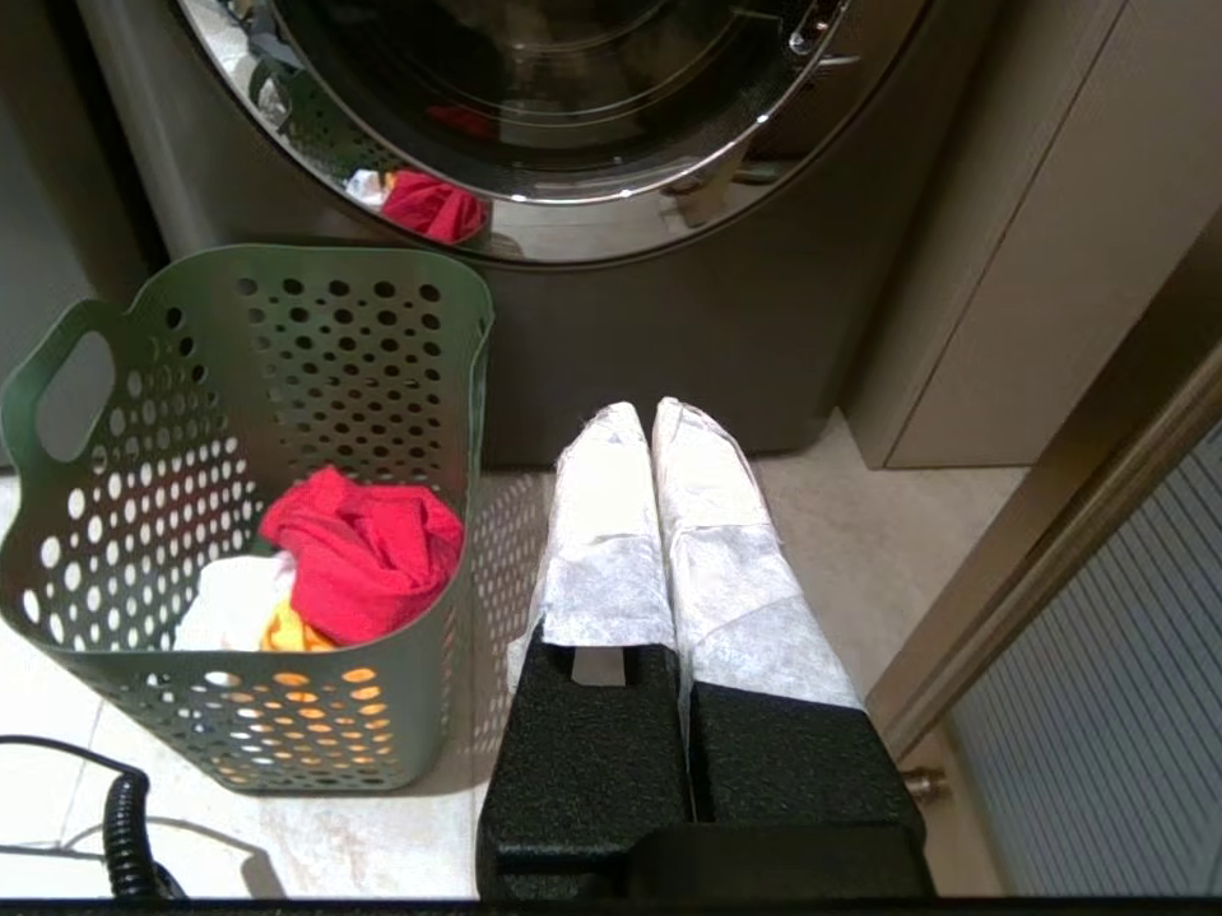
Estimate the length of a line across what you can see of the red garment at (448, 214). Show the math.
Physical size ≈ 7.6 cm
Opposite edges: (392, 190), (481, 228)
Size in pixels = √((481 - 392)² + (228 - 190)²) = 97 px
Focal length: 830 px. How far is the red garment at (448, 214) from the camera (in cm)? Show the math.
Distance from the camera = focal length · physical size / size in pixels = 830 · 7.6 / 97 = 65.0 cm
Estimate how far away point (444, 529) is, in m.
0.800
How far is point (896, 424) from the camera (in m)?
0.922
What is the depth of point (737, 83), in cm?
66.1
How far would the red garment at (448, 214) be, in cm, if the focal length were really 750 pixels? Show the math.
Distance from the camera = focal length · physical size / size in pixels = 750 · 7.6 / 97 = 58.8 cm
